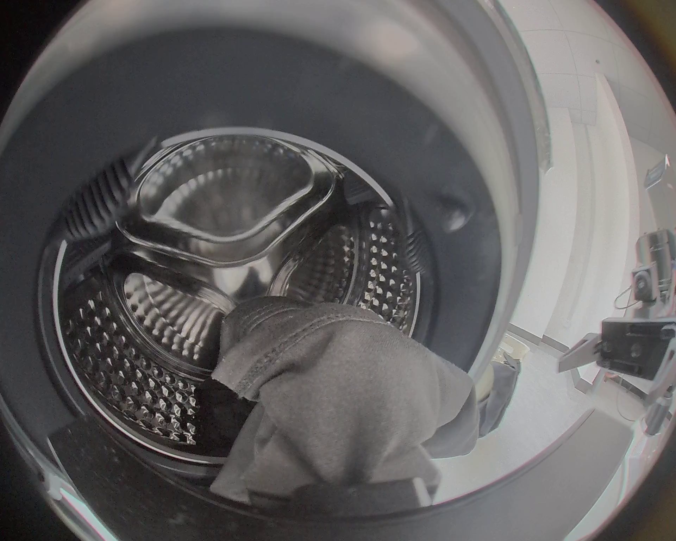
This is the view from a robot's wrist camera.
I'd like the distance from the camera to the spot at <342, 181>. Reply in plain English. 331 mm from the camera.
Depth reading at the steel drum at <169, 281>? Reply in plain English. The depth is 228 mm.
The spot at <182, 277> closer than 110 mm to the lens? Answer yes or no. no
Estimate how far from the lens the spot at <182, 264> is. Reply in plain English. 228 mm.
